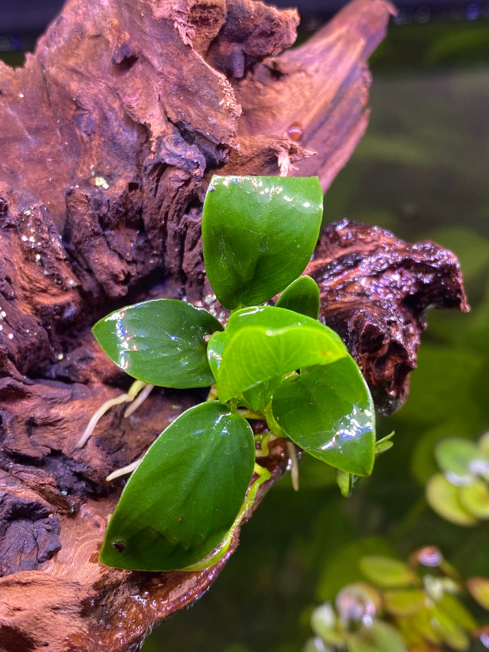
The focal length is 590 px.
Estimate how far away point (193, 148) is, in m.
0.087
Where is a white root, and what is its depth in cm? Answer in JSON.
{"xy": [108, 406], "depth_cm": 8.7}
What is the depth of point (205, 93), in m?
0.088
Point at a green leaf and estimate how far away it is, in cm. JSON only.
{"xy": [183, 492], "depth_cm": 7.0}
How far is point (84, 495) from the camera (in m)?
0.084
